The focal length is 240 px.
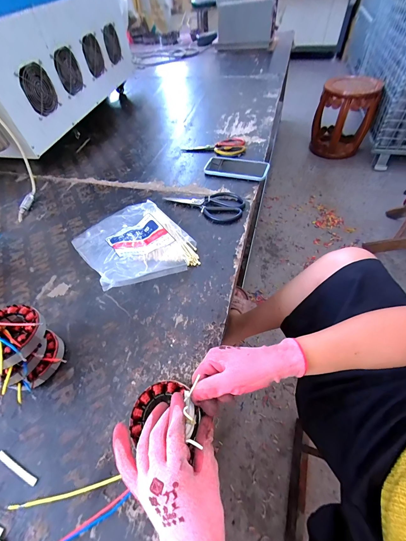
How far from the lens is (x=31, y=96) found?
67.4cm

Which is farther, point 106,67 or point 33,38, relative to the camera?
point 106,67

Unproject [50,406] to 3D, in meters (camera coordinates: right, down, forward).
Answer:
(-0.216, 0.193, 0.348)

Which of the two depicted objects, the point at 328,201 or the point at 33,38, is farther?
the point at 328,201

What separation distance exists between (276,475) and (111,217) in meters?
0.856

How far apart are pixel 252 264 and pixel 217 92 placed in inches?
30.26

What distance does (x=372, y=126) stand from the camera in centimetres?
144.7

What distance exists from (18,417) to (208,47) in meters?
1.885

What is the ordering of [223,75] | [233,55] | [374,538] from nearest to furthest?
[374,538] < [223,75] < [233,55]

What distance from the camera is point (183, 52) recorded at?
1447 millimetres

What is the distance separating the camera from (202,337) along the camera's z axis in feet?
1.287

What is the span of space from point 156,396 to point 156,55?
6.123ft

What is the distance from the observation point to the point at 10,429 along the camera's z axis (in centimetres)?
33.3

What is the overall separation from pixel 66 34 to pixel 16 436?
1.050 m

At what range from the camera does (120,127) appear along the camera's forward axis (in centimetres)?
92.7

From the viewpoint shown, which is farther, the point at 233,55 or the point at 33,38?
the point at 233,55

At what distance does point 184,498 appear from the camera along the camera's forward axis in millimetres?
224

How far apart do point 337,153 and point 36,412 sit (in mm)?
1877

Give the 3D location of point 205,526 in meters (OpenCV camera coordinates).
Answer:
(0.002, 0.231, 0.222)

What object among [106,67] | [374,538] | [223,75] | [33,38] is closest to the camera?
[374,538]

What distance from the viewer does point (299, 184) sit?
145.1 centimetres

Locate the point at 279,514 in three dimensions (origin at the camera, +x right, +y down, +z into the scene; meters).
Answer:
(0.208, 0.661, 0.665)

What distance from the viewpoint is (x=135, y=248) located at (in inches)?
19.03
